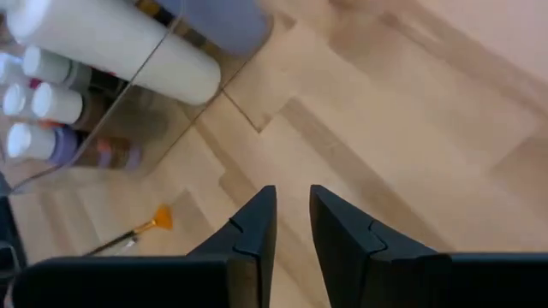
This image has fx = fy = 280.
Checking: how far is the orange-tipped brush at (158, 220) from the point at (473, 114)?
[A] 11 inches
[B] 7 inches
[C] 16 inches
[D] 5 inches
[A] 11 inches
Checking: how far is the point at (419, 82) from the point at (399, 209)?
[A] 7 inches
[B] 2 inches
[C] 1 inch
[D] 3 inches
[D] 3 inches
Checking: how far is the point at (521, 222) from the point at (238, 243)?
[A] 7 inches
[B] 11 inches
[A] 7 inches
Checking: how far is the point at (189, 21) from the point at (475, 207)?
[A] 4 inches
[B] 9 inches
[B] 9 inches
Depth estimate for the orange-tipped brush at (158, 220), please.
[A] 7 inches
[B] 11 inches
[B] 11 inches
